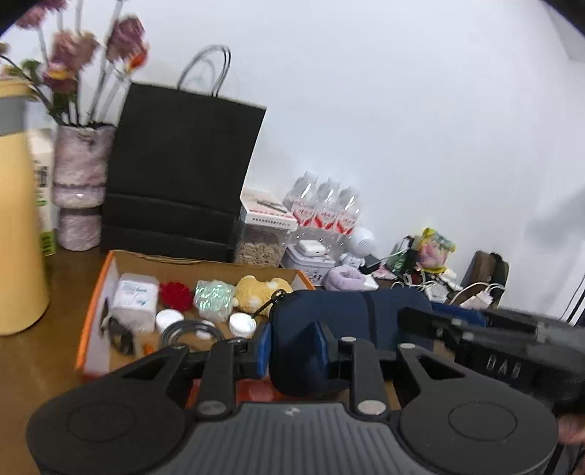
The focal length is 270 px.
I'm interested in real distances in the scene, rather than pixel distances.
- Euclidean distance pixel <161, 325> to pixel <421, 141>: 76 cm
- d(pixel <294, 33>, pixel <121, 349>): 65 cm
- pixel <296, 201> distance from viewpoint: 61 cm
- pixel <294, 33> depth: 42 cm
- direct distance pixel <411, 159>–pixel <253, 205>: 49 cm
